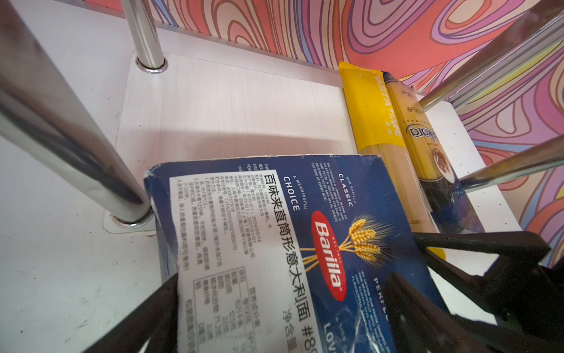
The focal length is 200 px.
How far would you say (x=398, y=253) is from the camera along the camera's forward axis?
15.6 centimetres

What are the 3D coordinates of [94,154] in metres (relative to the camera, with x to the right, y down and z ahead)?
(-0.088, -0.008, 0.091)

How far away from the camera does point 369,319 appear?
0.123 m

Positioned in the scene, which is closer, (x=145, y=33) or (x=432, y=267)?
(x=432, y=267)

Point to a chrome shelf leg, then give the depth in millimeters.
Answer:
[61,128], 72 millimeters

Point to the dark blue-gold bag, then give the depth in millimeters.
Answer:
(427, 137), 326 millimeters

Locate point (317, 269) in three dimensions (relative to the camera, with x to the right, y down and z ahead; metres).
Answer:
(0.020, 0.053, 0.117)

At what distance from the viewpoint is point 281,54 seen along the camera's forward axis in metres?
0.450

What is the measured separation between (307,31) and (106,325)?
1.699 feet

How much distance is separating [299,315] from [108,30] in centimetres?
43.4

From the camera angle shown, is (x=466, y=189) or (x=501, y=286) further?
(x=466, y=189)

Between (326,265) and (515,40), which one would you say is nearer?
(326,265)

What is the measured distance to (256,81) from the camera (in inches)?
10.70

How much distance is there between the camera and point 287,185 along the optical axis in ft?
0.442

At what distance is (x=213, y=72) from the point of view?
0.251 m

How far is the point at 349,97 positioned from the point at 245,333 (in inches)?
12.51

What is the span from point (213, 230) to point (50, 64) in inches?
3.27

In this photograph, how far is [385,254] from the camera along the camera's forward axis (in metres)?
0.151

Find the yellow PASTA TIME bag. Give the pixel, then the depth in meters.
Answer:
(375,116), 0.293 meters

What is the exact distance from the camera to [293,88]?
294 mm
